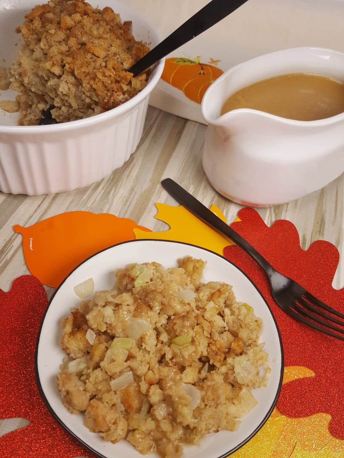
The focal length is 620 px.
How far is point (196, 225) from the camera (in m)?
0.422
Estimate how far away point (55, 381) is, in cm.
32.8
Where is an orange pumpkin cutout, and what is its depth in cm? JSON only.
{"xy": [70, 242], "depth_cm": 40.0}
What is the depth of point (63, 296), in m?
0.353
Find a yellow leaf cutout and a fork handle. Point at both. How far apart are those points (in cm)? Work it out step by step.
Yellow leaf cutout: pixel (187, 228), depth ≈ 42.0 cm
Fork handle: pixel (213, 221), depth ≈ 41.6 cm
Gap in the image plane ≈ 1.7 cm
Depth gap = 42.0 - 41.6 = 0.4 cm
Straight-line distance = sqrt(gap in the image plane^2 + depth gap^2) = sqrt(1.7^2 + 0.4^2) = 1.7 cm
